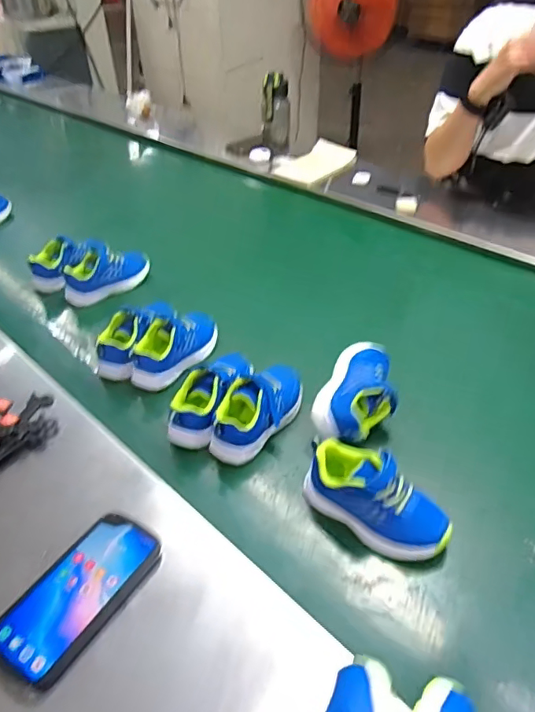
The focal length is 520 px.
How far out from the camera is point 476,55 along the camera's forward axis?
1.03 m

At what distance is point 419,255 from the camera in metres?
1.03

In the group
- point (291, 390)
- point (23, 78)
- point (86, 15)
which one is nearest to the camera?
point (291, 390)

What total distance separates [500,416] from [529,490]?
115 millimetres

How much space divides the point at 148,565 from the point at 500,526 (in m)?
0.38

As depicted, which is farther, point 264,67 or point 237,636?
point 264,67

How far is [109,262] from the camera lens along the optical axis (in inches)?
36.22

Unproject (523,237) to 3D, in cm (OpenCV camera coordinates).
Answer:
(58.3, -26.9, 118.0)

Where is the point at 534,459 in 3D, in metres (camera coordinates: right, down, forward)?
(0.335, 0.130, 0.649)

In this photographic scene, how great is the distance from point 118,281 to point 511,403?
0.67 m

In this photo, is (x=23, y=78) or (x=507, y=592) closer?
(x=507, y=592)

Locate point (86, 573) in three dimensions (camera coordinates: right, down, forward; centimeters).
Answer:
(-17.4, 20.9, 49.8)

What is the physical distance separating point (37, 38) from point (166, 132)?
668 millimetres

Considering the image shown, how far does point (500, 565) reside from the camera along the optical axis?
53.4cm

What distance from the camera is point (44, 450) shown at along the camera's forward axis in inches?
25.11

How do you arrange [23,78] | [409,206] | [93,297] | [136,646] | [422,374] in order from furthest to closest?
[23,78] > [409,206] > [93,297] > [422,374] > [136,646]

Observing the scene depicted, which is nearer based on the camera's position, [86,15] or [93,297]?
[93,297]

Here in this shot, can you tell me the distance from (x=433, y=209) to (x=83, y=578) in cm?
114.0

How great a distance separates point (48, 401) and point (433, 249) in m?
0.77

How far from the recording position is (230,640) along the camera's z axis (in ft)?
1.53

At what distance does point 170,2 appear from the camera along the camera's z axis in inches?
91.24

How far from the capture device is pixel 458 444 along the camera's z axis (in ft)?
2.22

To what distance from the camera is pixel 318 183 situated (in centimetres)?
126.3
